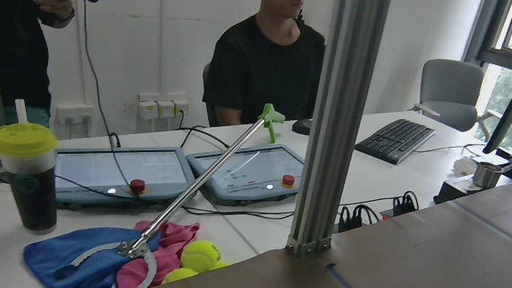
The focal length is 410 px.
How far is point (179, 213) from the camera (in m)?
0.87
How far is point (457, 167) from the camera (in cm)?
132.2
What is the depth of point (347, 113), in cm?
51.1
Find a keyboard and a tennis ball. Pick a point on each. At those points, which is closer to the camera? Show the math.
Keyboard: at (400, 137), depth ≈ 151.1 cm
Tennis ball: at (200, 255), depth ≈ 70.3 cm
Depths: 70.3 < 151.1
Closer: tennis ball
